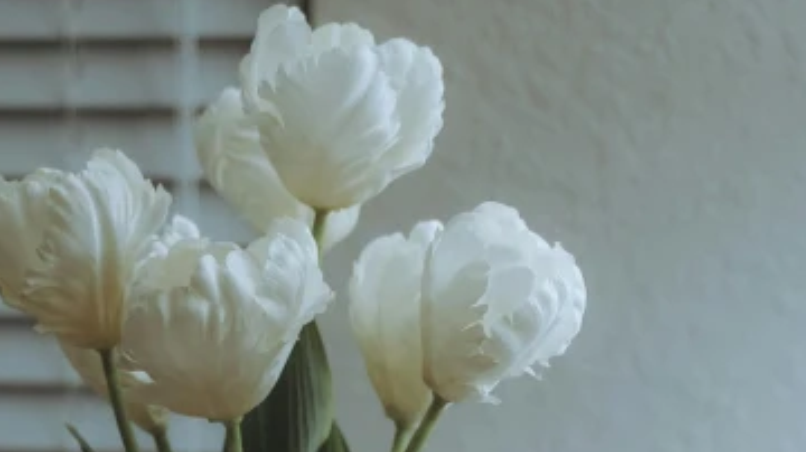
Quick check: width of the white tulip located at (222, 318)? Report lengths in inches. No need to be exact. Leave out the unit. 3
